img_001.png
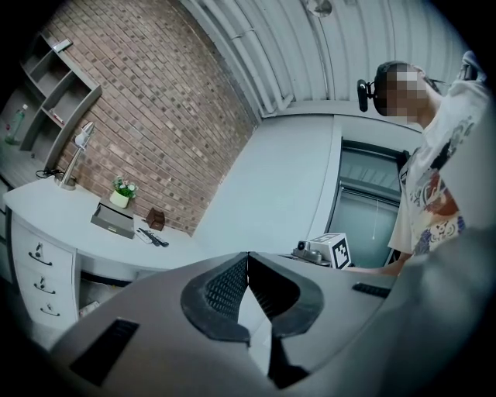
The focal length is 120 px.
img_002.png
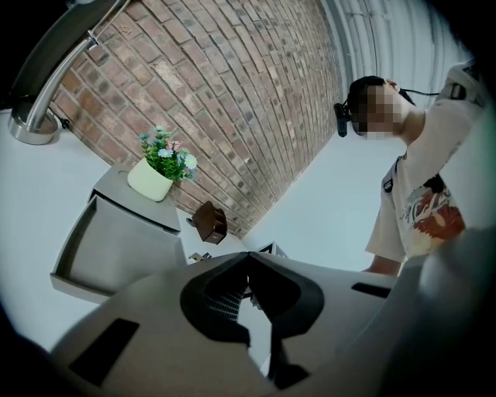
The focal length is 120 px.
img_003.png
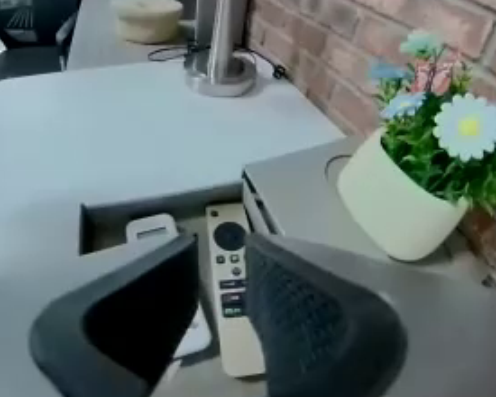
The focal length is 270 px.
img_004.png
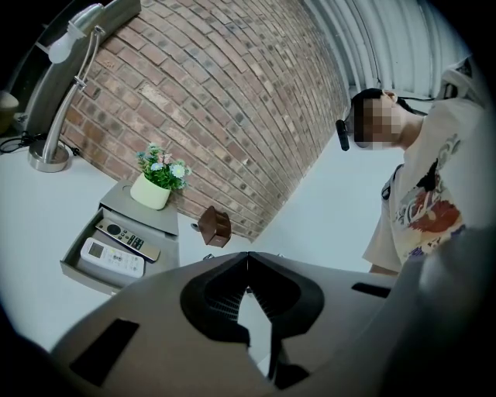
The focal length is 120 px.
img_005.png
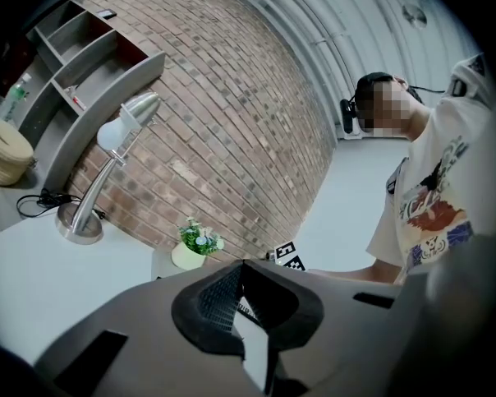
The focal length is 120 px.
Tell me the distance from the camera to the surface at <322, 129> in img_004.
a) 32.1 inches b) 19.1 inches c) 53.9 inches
a
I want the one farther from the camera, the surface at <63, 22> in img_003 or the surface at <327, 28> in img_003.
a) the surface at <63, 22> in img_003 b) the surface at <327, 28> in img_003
a
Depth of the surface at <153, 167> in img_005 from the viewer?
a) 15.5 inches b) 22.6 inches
a
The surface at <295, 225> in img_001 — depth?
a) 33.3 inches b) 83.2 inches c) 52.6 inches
a
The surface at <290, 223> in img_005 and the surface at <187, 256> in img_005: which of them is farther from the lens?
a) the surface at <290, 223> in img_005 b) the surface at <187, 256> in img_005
a
